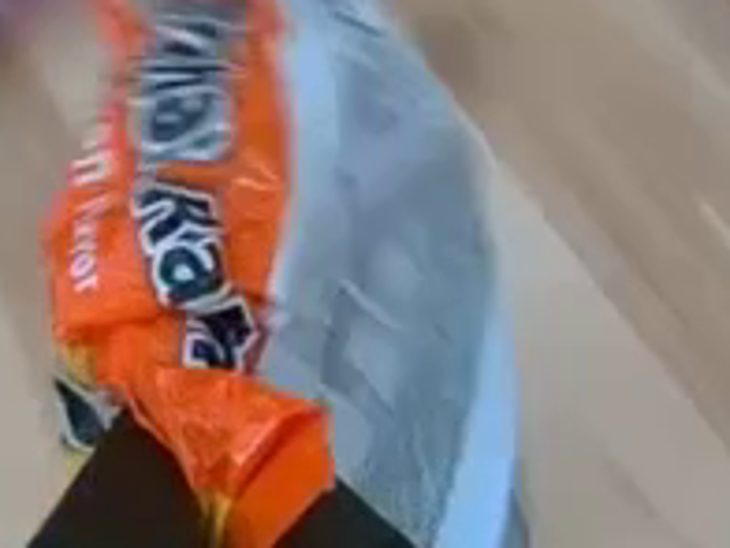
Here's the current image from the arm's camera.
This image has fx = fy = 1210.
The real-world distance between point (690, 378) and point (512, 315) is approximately 4 cm.
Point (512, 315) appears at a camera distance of 28 cm.
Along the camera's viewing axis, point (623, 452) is 26 cm out.
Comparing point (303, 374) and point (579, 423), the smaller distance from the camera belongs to point (303, 374).
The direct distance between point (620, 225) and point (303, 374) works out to 17 cm.
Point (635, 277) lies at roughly 27 cm from the camera.
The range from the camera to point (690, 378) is 26 cm.
